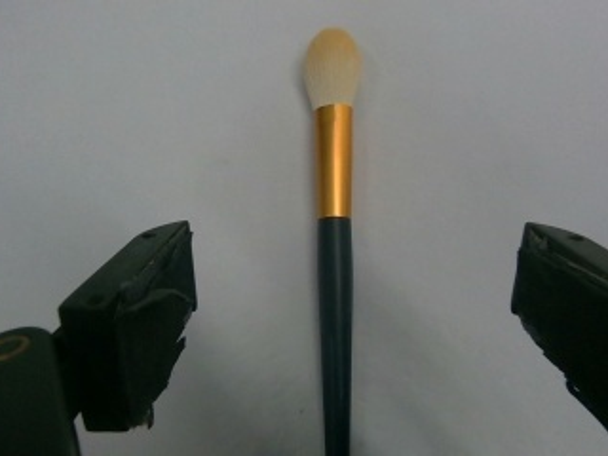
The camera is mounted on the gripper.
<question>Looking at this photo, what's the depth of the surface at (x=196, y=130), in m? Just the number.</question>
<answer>0.170</answer>
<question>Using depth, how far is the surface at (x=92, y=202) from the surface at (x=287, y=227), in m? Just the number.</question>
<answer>0.077</answer>
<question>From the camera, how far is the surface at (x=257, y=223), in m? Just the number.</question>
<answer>0.162</answer>
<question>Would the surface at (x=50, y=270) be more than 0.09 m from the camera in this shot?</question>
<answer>Yes.</answer>
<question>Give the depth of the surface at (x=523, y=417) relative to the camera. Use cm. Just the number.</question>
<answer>14.7</answer>
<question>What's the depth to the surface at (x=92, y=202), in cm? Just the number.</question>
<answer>16.2</answer>
